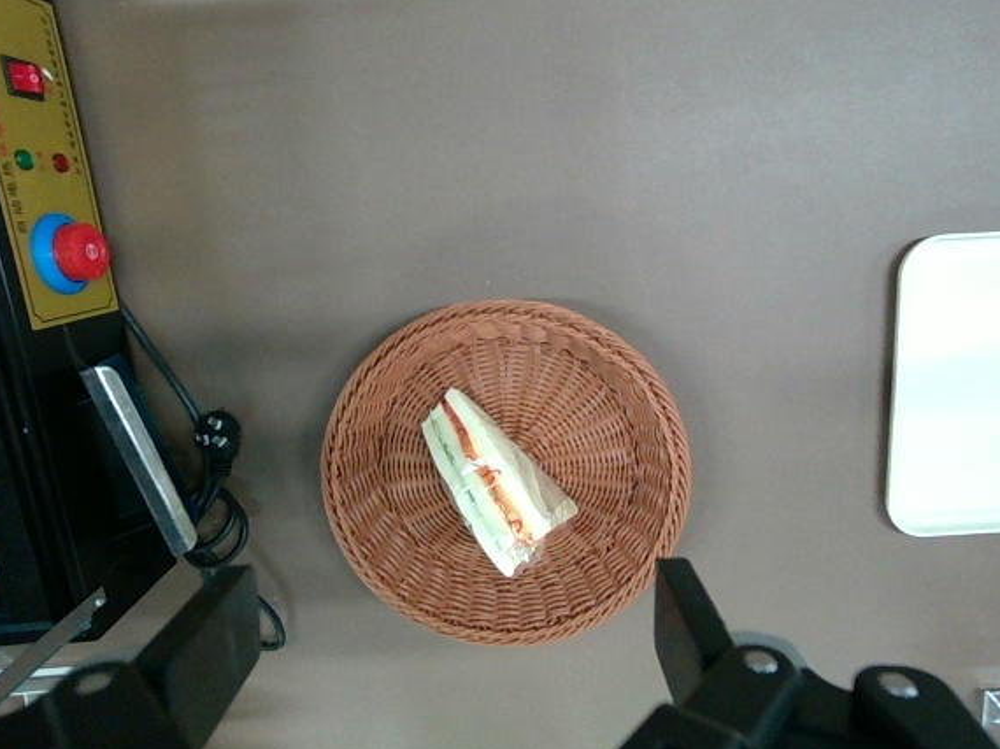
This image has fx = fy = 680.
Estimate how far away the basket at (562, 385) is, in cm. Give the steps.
Actual size ~ 29.0 cm
Opposite edges: (323, 473), (690, 473)
Apparent size = 690 - 323 = 367 px
Depth = focal length * actual size / apparent size = 680 * 29.0 / 367 = 53.7 cm
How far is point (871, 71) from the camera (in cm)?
52.8
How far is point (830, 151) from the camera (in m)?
0.541
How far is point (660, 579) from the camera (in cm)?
14.2
